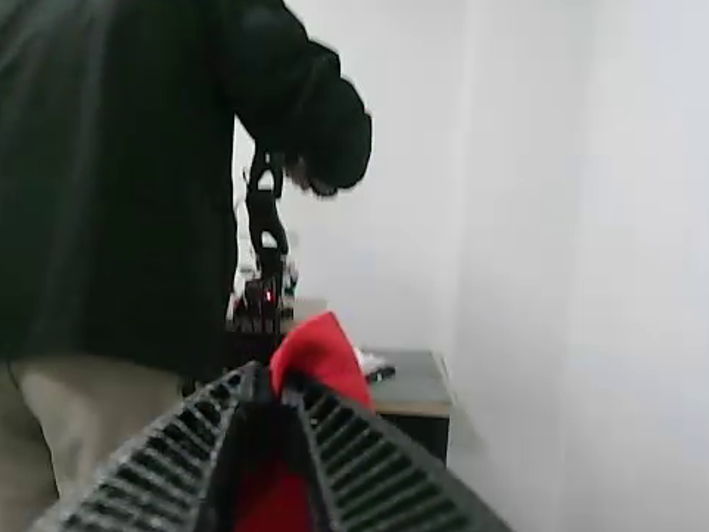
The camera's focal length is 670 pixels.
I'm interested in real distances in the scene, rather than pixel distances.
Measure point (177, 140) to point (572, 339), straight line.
29.3 inches

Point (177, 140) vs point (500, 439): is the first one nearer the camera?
yes

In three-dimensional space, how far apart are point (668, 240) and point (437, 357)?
21.8 inches

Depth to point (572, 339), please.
44.1 inches

